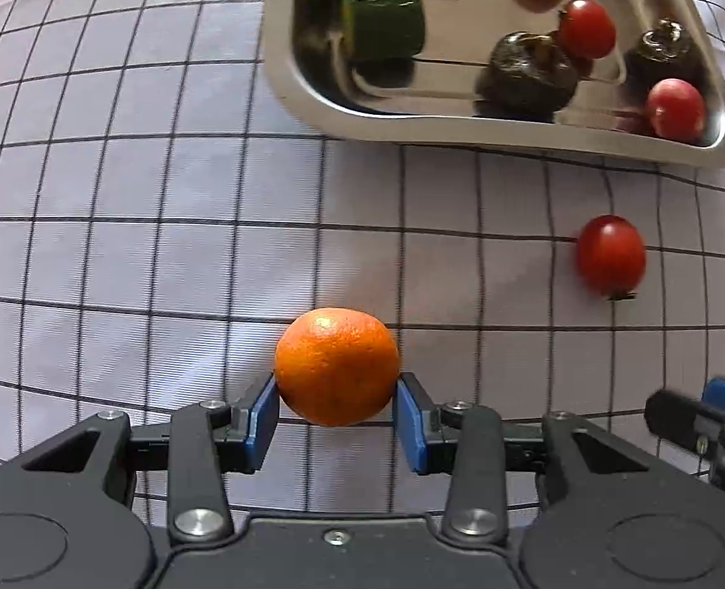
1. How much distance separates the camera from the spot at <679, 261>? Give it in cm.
21.2 centimetres
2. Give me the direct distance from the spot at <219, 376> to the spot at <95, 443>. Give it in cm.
10.4 centimetres
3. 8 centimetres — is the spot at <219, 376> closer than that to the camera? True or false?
false
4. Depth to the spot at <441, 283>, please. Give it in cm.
19.9 centimetres
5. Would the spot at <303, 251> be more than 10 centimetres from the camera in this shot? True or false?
true
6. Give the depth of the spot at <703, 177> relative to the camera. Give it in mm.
220 millimetres
